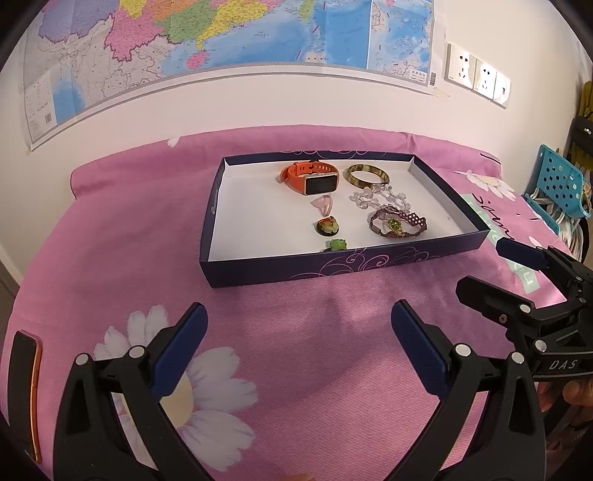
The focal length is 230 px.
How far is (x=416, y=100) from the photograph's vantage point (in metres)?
0.337

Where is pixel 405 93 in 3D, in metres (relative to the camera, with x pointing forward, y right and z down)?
(0.328, 0.201, -0.272)

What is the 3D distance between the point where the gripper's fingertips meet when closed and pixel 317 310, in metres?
0.040

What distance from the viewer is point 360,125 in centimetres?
36.9

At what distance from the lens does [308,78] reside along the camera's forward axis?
0.303 meters

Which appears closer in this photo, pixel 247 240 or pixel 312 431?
pixel 312 431

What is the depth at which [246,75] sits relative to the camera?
28.5 centimetres

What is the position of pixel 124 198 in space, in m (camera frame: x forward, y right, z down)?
(0.270, -0.266, -0.062)

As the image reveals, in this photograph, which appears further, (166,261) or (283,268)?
(166,261)

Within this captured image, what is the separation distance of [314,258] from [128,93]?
41.3 cm

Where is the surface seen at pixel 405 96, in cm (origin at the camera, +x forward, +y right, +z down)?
(33.1, 20.1, -26.9)

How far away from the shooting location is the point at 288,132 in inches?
13.69

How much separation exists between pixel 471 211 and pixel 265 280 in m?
0.252

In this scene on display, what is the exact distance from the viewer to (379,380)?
0.122m

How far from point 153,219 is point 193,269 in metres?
0.107

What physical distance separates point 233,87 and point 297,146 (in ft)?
0.489

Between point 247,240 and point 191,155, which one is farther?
point 191,155

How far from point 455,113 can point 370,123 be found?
0.718 ft

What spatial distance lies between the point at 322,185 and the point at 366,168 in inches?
3.99

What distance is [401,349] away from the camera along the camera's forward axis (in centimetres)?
13.8

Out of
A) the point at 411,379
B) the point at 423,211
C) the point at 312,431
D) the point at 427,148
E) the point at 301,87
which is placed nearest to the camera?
the point at 312,431

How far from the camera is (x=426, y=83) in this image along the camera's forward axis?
0.309 metres

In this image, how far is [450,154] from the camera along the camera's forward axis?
397mm

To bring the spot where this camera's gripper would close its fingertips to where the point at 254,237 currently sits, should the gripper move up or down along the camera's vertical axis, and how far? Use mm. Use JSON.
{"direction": "up", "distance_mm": 36}

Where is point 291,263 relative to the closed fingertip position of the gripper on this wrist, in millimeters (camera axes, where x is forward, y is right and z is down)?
(35, -5, -17)

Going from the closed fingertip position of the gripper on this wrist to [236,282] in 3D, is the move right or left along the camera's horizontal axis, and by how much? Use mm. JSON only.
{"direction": "left", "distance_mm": 48}

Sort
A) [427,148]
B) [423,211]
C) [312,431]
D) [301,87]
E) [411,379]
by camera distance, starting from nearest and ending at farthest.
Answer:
[312,431]
[411,379]
[423,211]
[301,87]
[427,148]
